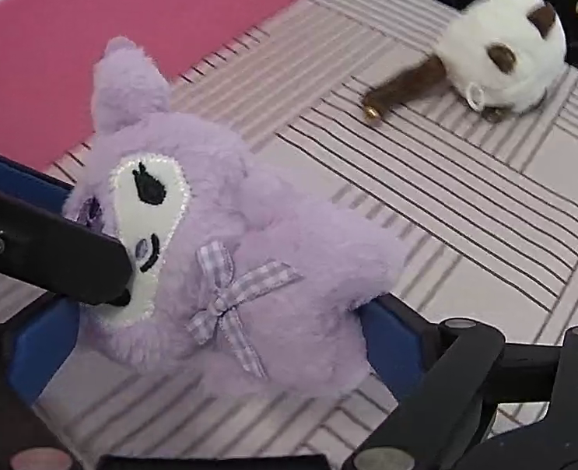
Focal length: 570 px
The camera sees the spot at column 152, row 53 at a depth of three hundred twenty-seven millimetres.
The picture puts the spot at column 110, row 373 at a depth of two hundred thirty-seven millimetres.
How much farther the spot at column 411, row 196 is than the spot at column 15, row 419 from the camera: two hundred forty-three millimetres.
Along the camera's viewing axis, the spot at column 440, row 266 is two hundred eighty-two millimetres out.
